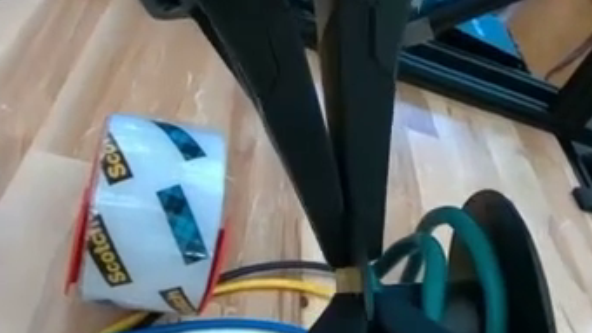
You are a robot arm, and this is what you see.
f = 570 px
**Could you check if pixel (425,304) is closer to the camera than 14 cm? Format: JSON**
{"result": true}

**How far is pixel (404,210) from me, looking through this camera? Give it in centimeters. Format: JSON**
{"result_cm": 41.3}

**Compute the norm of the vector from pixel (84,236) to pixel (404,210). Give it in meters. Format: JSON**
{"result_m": 0.257}

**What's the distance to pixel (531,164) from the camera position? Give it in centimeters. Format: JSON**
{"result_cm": 53.9}

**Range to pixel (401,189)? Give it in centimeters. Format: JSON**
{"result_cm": 43.3}

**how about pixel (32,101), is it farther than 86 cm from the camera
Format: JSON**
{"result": false}

